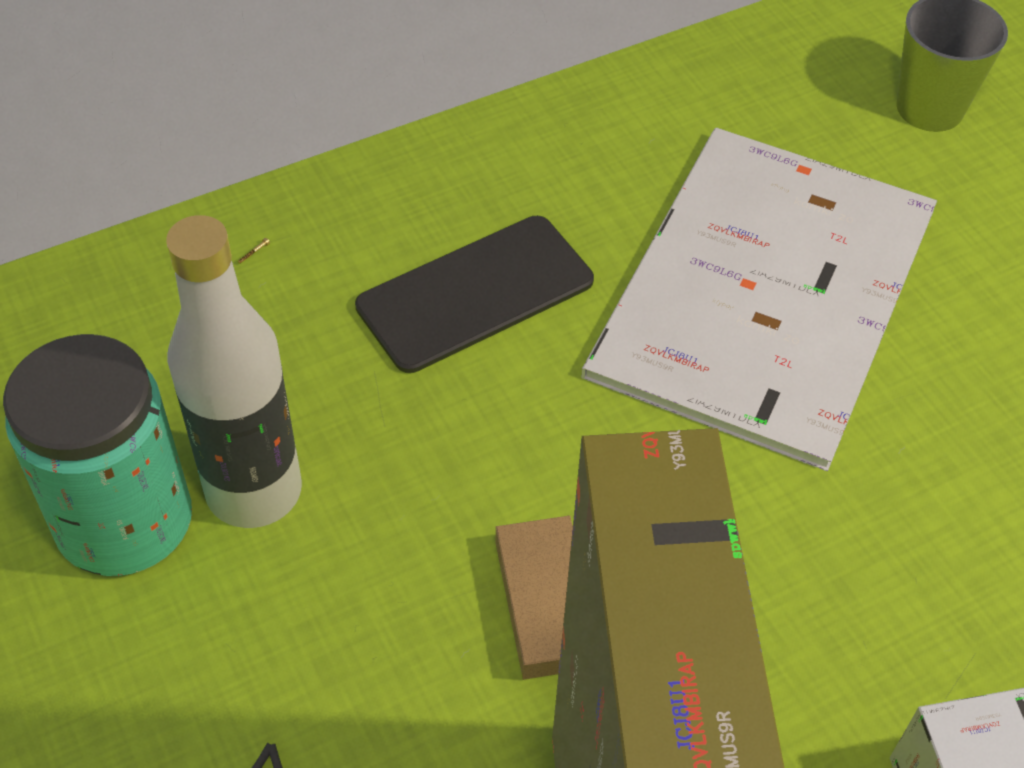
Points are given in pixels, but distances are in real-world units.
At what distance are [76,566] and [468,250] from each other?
1.114ft

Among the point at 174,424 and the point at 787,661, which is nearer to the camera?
the point at 787,661

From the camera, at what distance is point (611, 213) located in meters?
1.073

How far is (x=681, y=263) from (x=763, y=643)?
284 millimetres

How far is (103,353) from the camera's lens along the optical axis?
81.9cm

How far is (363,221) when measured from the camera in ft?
3.493

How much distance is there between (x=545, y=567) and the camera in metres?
0.878

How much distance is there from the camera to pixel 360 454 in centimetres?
94.7

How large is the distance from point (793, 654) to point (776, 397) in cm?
17.7

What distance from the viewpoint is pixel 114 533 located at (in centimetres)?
84.9

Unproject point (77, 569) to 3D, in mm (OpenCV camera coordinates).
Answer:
(-260, 111, 895)

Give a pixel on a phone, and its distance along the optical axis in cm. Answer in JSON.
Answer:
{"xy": [473, 293], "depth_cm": 101.6}

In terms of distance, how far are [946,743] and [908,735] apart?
1.36 inches

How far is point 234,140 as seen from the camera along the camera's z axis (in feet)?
7.525

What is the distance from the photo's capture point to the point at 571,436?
37.71 inches

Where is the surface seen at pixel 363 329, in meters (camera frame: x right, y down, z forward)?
(-0.100, -0.037, 1.007)

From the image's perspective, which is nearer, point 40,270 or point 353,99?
point 40,270

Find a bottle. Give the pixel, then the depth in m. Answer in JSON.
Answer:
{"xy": [229, 383], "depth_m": 0.799}

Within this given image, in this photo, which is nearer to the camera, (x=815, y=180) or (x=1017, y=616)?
(x=1017, y=616)
